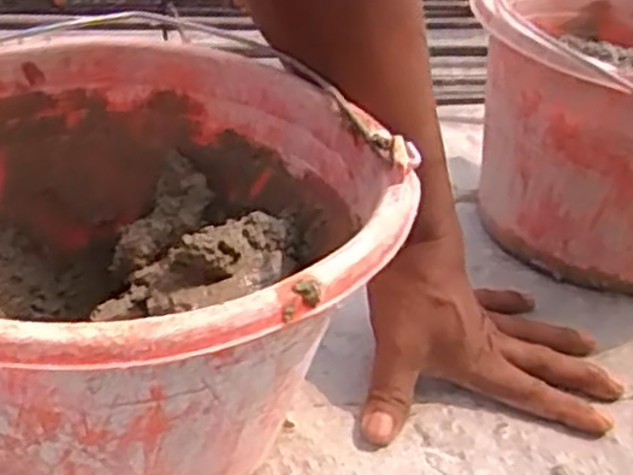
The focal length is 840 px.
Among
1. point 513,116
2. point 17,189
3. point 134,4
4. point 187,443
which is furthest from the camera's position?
point 134,4

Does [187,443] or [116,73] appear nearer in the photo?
[187,443]

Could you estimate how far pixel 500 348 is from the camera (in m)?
0.488

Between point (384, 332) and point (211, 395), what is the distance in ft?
0.569

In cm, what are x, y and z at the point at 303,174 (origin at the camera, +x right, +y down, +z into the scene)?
(-0.7, -3.1, 43.3)

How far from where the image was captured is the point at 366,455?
1.433 ft

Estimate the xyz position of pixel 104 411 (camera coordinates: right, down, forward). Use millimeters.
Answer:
(-76, 62, 292)

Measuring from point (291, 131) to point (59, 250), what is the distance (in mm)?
144

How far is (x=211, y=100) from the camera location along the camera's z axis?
0.452 metres

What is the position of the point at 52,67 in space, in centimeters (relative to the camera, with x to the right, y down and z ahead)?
(-13.9, -8.8, 44.3)

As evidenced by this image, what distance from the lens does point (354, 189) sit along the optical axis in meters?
0.396

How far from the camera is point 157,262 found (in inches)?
16.66

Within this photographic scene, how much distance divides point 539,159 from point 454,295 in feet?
0.461

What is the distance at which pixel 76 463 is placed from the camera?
31.4cm

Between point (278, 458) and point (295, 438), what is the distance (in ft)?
0.055

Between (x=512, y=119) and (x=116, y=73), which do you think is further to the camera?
(x=512, y=119)

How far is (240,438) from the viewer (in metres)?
0.347

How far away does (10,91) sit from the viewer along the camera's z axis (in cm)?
43.5

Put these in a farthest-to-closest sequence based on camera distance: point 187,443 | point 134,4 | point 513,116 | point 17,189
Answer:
point 134,4
point 513,116
point 17,189
point 187,443

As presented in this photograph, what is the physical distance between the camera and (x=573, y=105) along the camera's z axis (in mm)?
527

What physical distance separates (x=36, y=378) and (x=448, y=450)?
0.817ft

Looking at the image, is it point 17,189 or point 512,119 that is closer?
point 17,189

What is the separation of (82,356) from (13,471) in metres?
0.108
